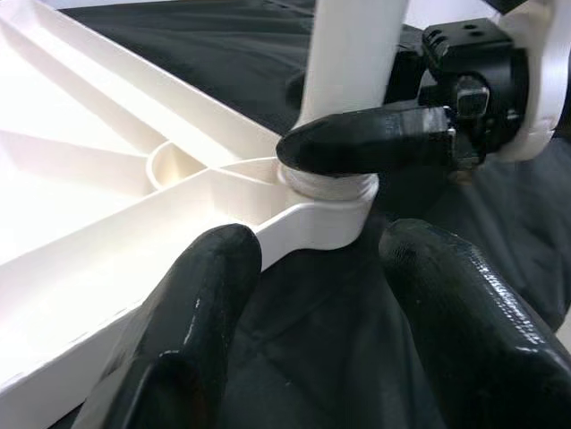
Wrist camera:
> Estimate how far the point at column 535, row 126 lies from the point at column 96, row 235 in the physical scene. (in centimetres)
18.5 cm
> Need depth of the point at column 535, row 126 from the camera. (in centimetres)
13.4 cm
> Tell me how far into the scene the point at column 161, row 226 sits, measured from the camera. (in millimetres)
182 mm
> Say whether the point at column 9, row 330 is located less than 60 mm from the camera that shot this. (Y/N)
N
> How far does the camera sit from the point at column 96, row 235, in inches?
6.4 in
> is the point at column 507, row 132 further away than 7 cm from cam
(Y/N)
Y
